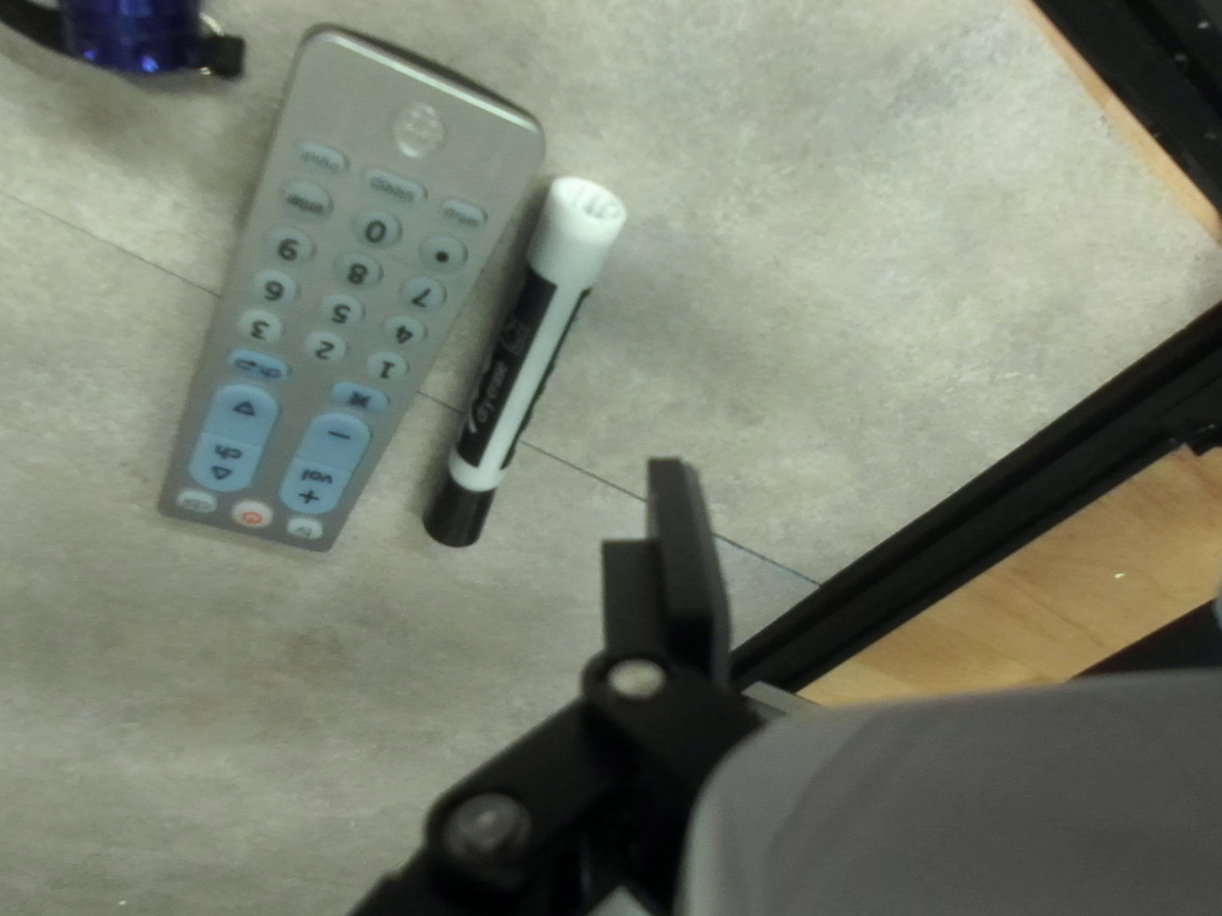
1. So if the long grey remote near column 402, row 157 were to go to where the marker near column 583, row 214 is, what's that move in the camera's left/right, up/down and forward/back? [inches] Use signs: + is right and up and forward.
(1.3, -0.2, 1.0)
2. Would the long grey remote be too wide to fit between fingers spread 0.8 in apart?
Yes.
